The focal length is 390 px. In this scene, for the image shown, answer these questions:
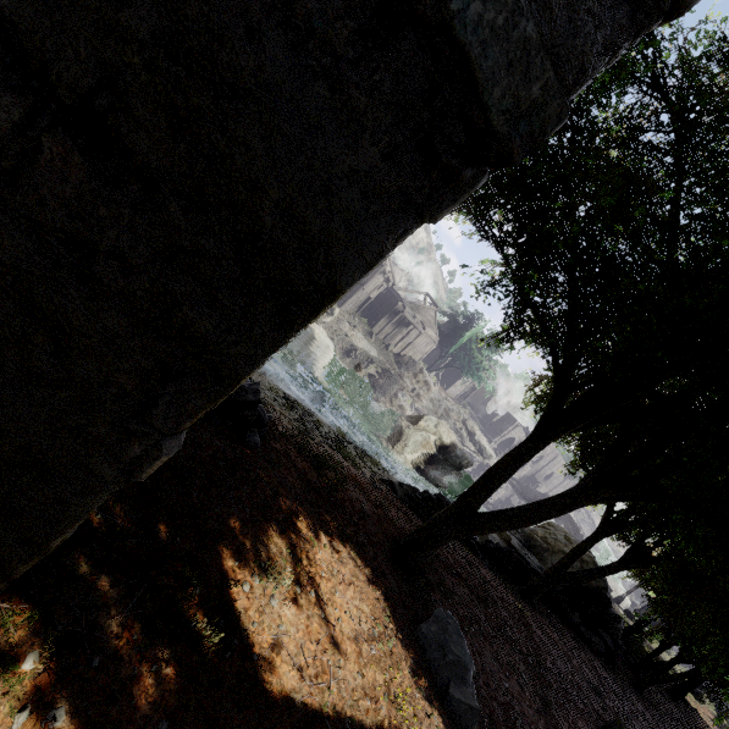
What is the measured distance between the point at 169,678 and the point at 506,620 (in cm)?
930

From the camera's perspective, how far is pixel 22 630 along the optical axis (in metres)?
2.29

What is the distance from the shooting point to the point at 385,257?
190 cm

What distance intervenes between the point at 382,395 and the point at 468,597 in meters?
28.2

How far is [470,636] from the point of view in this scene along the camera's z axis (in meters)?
7.28

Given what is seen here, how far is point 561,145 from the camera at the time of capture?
5704mm

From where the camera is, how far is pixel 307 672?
377cm

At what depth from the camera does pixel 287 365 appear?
1925 centimetres

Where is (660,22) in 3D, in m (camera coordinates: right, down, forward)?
(1.34, -1.56, 1.78)

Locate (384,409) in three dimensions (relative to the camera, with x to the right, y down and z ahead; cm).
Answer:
(151, 359, 3123)

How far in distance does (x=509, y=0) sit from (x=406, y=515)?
9694 mm

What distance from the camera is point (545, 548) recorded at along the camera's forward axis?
2233 centimetres

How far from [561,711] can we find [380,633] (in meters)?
6.25

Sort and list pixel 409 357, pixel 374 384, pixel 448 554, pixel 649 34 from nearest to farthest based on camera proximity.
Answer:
pixel 649 34, pixel 448 554, pixel 374 384, pixel 409 357

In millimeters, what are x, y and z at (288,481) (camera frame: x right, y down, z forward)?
(-1187, 1823, 6090)

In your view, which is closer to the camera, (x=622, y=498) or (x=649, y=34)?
(x=649, y=34)

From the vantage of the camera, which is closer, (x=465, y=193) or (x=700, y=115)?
(x=465, y=193)

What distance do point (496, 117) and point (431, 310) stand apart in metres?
51.4

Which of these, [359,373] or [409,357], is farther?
[409,357]

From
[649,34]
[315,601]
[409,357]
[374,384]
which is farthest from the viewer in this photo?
[409,357]

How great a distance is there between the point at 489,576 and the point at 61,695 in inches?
473

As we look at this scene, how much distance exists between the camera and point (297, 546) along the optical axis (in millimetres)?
4992

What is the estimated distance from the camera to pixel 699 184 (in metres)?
6.16
